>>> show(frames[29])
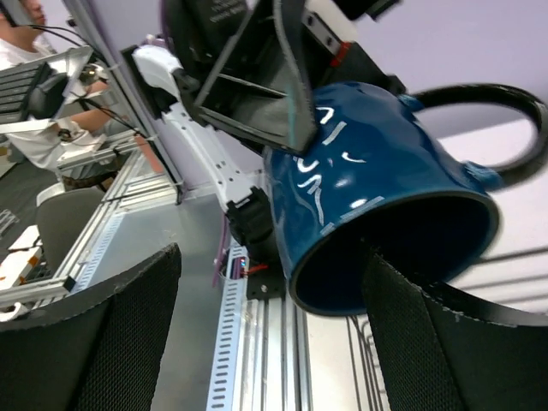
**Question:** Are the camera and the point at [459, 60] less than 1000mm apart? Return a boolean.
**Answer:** True

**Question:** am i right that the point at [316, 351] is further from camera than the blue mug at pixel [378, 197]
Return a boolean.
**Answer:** True

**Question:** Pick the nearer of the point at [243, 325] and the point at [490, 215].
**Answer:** point at [490, 215]

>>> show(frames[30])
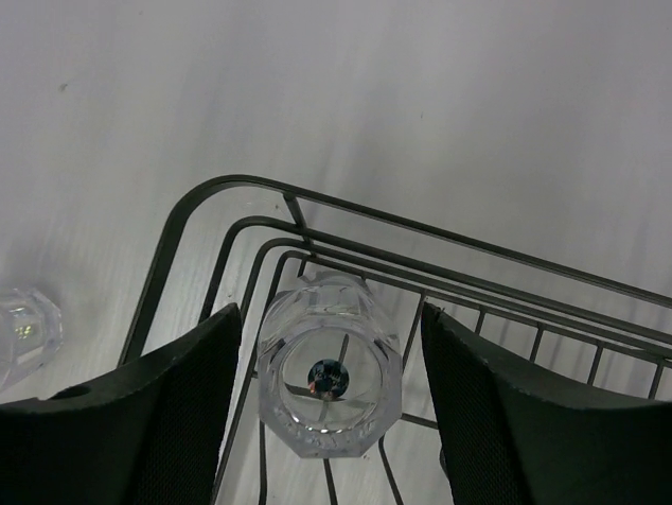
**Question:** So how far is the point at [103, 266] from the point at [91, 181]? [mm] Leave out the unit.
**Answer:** 46

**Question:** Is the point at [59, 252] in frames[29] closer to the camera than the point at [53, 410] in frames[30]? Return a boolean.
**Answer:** False

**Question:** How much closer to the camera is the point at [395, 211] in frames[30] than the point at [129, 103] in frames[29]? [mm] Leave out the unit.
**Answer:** 529

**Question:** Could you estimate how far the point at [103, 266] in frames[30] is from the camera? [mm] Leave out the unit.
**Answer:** 221

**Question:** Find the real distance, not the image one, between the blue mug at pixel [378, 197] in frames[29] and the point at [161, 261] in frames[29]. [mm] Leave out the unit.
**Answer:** 81

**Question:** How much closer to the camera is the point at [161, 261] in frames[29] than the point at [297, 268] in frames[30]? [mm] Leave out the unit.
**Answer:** 95

